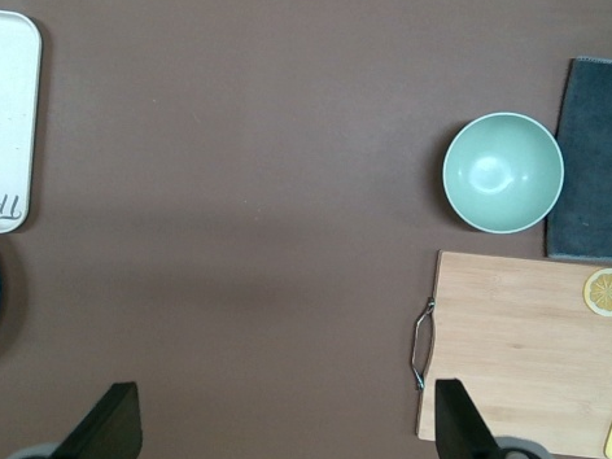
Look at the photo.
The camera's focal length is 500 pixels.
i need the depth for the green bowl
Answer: 58.6 centimeters
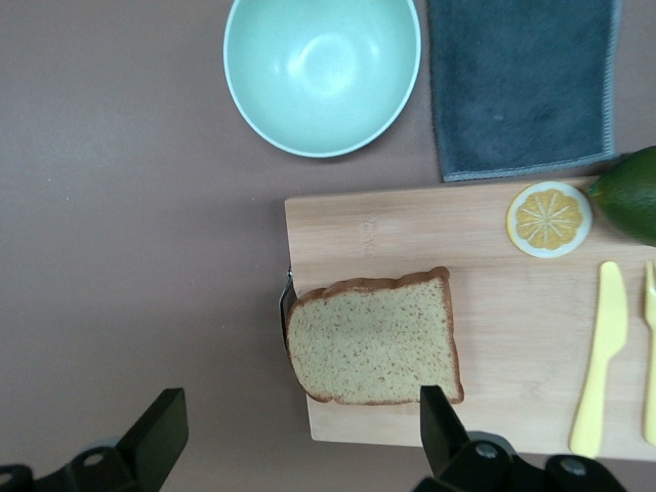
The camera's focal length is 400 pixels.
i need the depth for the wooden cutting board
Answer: 31.6 centimeters
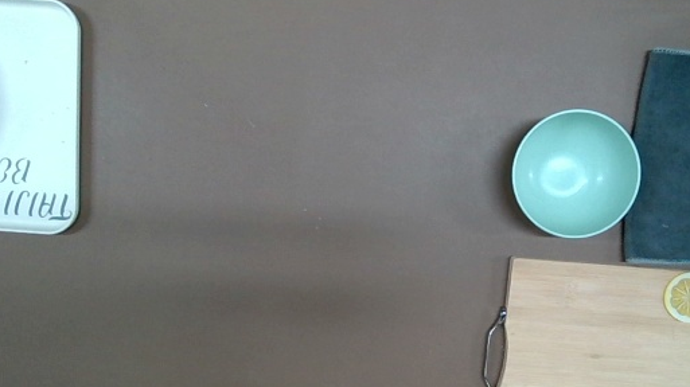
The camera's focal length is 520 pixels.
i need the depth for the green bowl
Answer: 57.3 centimeters
